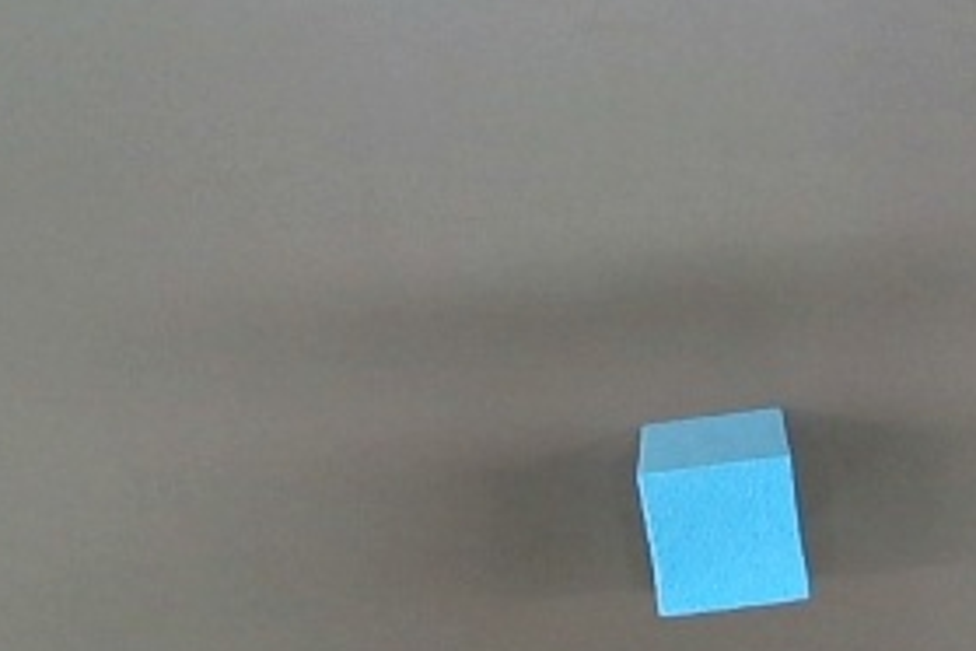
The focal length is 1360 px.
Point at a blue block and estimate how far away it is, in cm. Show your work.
Position in the image: (725, 516)
Endpoints: (707, 419), (735, 609)
Size in pixels = √((735 - 707)² + (609 - 419)²) = 192 px
Physical size ≈ 7.6 cm
Distance = focal length × physical size / size in pixels = 1360 × 7.6 / 192 = 53.8 cm
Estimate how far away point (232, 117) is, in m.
0.552
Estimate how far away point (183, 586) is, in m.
0.593
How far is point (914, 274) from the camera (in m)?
0.561
